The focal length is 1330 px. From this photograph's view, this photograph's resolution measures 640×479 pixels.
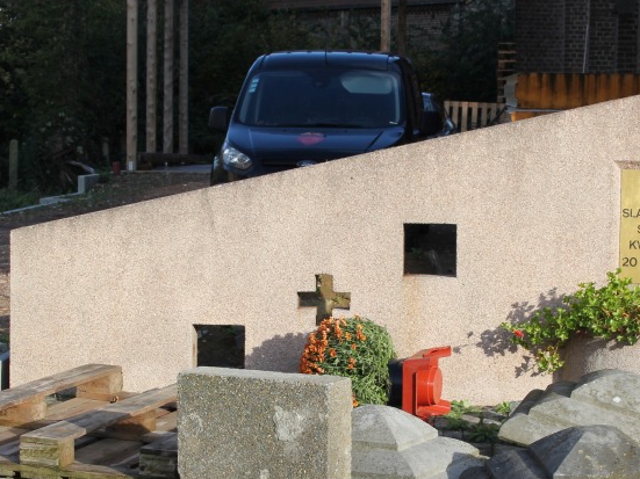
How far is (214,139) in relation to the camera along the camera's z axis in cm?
3267

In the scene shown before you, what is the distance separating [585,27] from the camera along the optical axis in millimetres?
27354

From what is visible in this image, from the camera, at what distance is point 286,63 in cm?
1354

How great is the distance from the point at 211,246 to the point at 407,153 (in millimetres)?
1404

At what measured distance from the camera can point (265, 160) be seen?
12007 millimetres

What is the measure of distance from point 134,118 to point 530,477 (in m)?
17.4

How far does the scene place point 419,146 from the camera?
840cm

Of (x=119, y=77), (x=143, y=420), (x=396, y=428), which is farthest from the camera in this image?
(x=119, y=77)

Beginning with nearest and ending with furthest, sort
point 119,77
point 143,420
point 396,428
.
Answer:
1. point 396,428
2. point 143,420
3. point 119,77

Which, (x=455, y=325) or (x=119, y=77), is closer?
(x=455, y=325)

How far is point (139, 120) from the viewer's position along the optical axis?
32.6 meters

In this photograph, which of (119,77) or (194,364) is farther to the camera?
(119,77)

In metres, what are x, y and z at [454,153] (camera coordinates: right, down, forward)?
(0.85, -0.54, 8.35)

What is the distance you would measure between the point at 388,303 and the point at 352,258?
1.22 feet

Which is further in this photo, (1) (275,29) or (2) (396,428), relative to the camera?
(1) (275,29)

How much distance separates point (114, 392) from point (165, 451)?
6.16ft

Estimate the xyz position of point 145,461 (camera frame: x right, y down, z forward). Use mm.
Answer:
(-900, 1149, 6893)

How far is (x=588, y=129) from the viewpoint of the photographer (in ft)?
26.9

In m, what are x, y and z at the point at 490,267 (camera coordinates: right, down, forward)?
(1.09, 0.18, 8.39)

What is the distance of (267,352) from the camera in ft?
28.5

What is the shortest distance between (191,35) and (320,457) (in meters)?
29.3

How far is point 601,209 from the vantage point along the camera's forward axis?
8.23 m

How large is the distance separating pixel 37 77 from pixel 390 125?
21.2m
